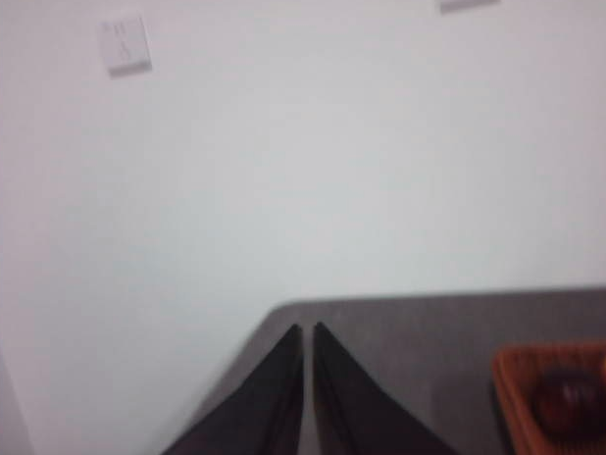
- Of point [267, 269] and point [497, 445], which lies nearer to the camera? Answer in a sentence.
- Point [497, 445] is in front.
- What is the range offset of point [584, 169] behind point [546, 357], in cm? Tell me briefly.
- 23.4 cm, approximately.
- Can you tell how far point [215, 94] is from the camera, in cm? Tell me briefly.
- Looks like 73.9 cm.
